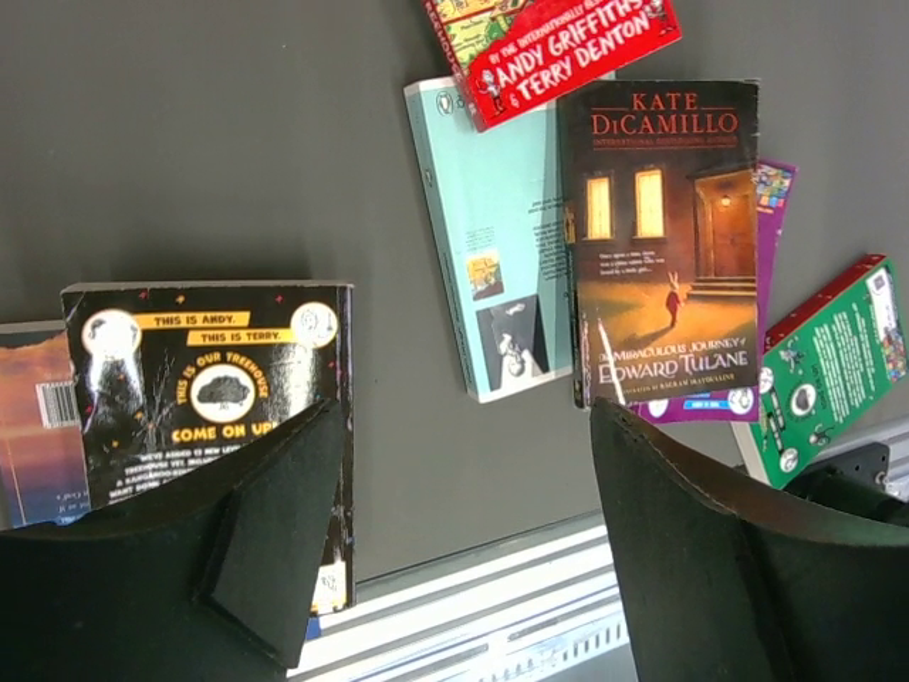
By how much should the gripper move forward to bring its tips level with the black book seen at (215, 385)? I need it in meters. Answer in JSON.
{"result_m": 0.077}
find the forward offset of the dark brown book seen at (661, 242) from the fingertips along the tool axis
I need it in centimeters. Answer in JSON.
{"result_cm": 19.0}
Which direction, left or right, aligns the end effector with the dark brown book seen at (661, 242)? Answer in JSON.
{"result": "right"}
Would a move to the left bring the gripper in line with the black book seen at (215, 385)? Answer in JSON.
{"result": true}
